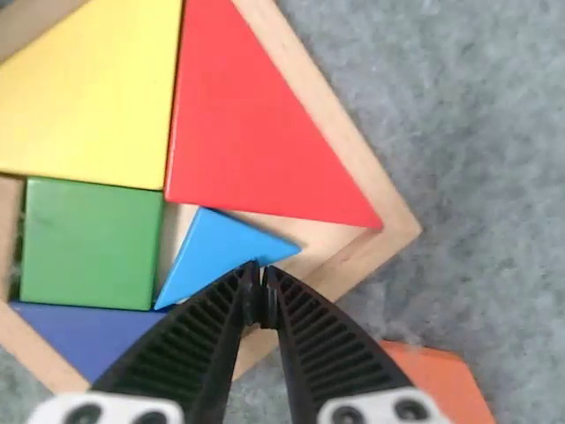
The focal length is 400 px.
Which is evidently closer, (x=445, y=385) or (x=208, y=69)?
(x=208, y=69)

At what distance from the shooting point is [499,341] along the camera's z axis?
155 millimetres

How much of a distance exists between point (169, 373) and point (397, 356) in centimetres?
8.6

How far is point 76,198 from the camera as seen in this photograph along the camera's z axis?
0.112 meters

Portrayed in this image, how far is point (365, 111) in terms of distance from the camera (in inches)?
5.27

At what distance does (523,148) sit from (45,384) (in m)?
0.177

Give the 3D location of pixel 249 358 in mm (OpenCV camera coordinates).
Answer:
(-14, 48, 130)

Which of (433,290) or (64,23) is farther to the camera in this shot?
(433,290)

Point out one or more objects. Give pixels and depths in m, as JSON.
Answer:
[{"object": "red triangle", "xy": [243, 132], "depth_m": 0.118}, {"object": "small light blue triangle", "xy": [216, 252], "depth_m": 0.124}]

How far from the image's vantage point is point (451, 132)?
0.460 ft

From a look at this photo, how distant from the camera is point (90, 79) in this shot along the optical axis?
0.108 m

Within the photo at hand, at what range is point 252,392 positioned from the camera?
0.140 metres

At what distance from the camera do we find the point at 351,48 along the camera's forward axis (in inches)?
5.12

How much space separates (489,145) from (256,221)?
0.088 m

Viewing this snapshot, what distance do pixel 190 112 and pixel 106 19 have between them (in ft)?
0.105

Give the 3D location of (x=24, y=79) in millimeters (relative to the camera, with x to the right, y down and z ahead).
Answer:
(-71, -35, 105)

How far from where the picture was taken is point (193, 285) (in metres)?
0.125
